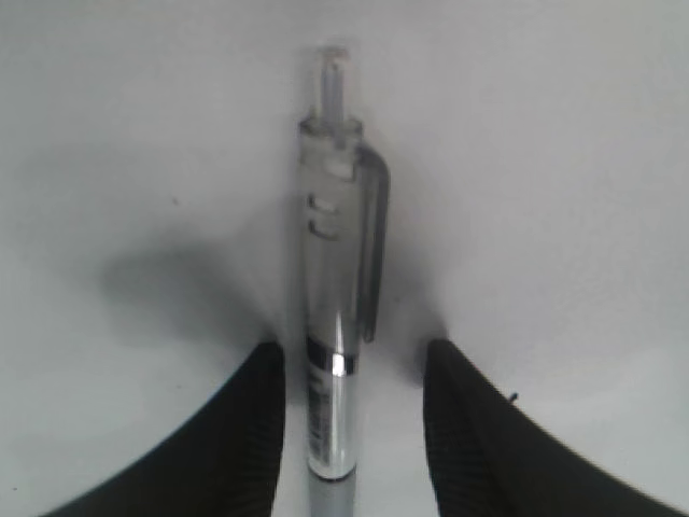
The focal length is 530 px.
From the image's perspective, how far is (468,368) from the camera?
0.103 metres

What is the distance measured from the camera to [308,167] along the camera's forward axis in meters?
0.091

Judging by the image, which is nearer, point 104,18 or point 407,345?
point 104,18

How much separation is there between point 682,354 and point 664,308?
16 mm

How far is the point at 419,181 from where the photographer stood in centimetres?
9.8

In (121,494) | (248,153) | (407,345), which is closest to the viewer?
(121,494)

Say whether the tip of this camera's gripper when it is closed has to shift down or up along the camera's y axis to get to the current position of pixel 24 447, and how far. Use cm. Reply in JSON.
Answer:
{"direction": "down", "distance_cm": 1.9}

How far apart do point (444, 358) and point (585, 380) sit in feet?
0.135

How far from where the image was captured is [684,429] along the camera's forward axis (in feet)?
0.443

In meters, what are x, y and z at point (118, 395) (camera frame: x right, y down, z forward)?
(-0.052, 0.035, 0.122)

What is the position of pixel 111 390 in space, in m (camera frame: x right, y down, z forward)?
(-0.053, 0.034, 0.121)

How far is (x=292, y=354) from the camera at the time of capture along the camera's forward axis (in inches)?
4.64

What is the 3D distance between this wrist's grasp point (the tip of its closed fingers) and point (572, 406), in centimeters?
5.4

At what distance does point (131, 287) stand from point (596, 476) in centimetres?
8.7

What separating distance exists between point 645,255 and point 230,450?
87 millimetres

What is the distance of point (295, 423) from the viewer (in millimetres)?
129

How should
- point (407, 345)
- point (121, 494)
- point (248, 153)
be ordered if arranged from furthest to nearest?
point (407, 345), point (248, 153), point (121, 494)

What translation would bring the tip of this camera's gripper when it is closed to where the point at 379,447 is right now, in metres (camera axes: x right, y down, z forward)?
(0.006, 0.020, 0.014)

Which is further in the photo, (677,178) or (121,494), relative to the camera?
(677,178)

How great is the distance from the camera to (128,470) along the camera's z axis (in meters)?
0.072

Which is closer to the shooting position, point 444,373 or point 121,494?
point 121,494

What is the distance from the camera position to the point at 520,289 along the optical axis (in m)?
0.111

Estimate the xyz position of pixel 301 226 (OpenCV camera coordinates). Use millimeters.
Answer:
(-8, -3, 100)

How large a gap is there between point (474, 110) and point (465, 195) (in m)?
0.016

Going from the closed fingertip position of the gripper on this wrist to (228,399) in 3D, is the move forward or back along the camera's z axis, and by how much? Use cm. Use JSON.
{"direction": "back", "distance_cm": 2.9}

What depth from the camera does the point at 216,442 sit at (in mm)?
79

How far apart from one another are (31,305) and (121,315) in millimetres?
17
